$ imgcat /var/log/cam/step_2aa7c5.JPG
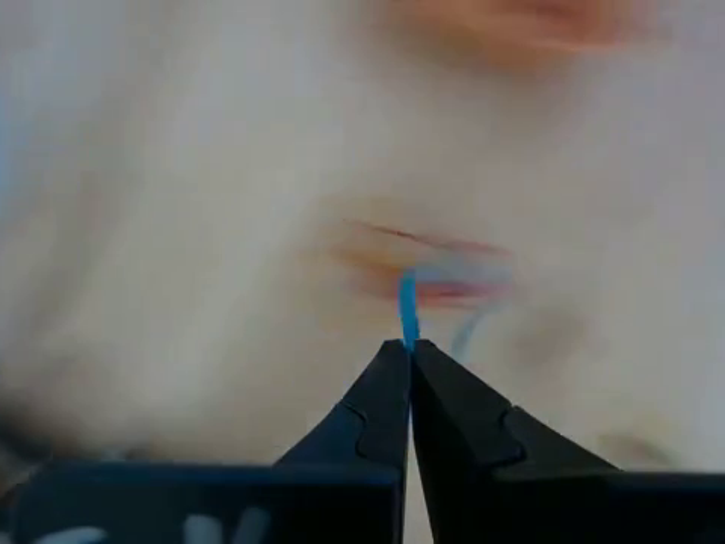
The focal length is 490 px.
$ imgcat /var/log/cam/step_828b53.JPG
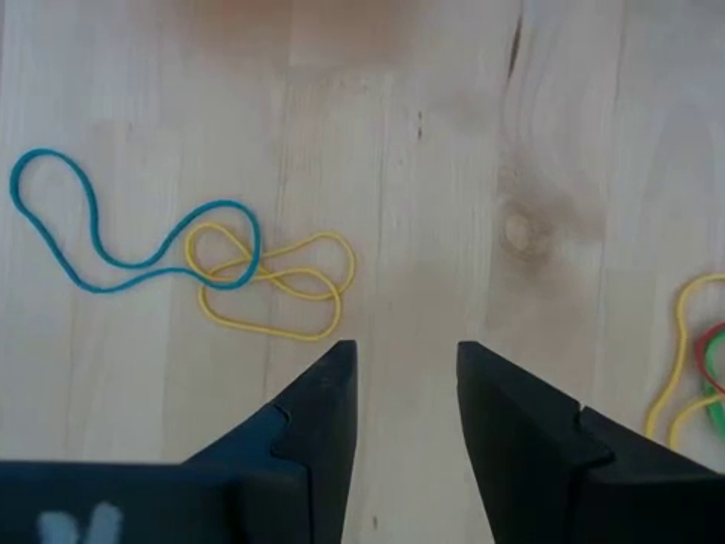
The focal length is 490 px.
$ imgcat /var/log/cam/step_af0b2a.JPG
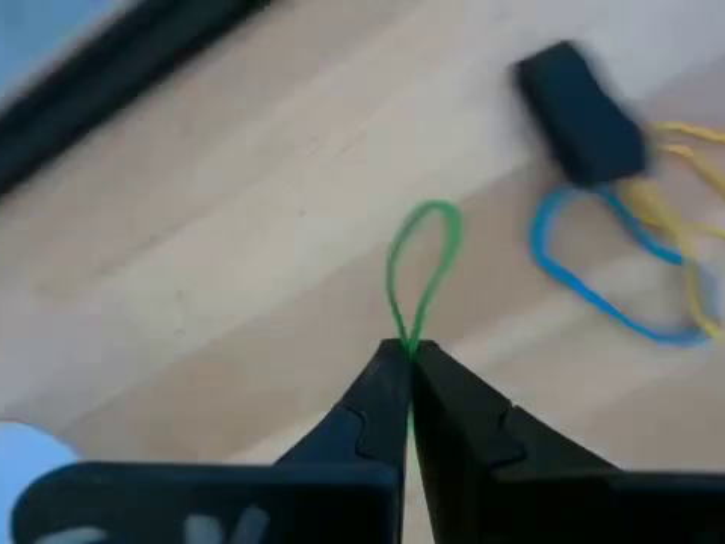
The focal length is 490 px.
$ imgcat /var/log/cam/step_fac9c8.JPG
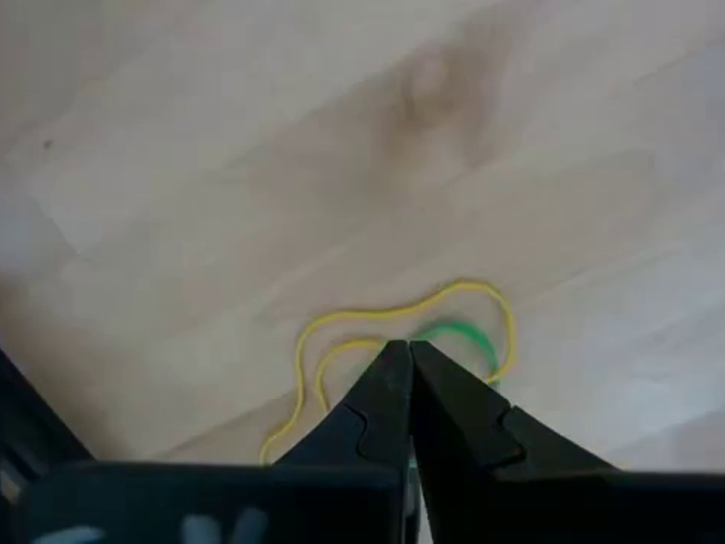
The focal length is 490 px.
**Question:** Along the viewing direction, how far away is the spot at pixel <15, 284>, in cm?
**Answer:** Approx. 19.1 centimeters.

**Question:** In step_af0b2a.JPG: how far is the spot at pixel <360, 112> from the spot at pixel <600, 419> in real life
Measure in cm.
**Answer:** Approx. 14.6 centimeters.

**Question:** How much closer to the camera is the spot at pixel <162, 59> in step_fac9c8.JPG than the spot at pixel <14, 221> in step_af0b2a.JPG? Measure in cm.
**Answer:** 3.7 centimeters.

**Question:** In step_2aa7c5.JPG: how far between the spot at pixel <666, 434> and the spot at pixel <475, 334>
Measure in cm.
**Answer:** Approx. 12.1 centimeters.

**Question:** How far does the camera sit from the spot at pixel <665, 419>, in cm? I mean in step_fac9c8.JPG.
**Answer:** Approx. 21.1 centimeters.

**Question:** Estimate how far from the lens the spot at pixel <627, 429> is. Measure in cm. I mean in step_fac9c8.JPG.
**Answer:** Approx. 21.3 centimeters.

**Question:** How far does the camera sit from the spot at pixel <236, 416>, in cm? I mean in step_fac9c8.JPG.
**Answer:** Approx. 21.0 centimeters.

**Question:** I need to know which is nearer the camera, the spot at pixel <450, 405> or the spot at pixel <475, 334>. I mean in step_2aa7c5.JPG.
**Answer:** The spot at pixel <450, 405>.

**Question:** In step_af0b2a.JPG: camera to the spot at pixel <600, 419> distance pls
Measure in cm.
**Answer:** Approx. 18.5 centimeters.

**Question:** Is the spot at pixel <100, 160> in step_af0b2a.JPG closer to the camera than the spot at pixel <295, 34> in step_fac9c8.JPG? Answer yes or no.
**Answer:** No.

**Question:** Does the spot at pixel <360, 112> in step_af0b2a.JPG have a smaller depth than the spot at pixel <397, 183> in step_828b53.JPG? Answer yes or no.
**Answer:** Yes.

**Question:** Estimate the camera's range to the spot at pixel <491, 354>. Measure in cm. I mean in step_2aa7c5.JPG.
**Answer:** Approx. 27.6 centimeters.

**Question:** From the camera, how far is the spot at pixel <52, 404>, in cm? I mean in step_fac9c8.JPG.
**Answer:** Approx. 20.7 centimeters.

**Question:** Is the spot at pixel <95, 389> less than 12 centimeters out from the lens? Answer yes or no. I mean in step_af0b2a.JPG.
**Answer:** No.

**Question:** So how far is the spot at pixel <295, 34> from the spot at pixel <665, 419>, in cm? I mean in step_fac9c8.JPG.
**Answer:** Approx. 21.4 centimeters.

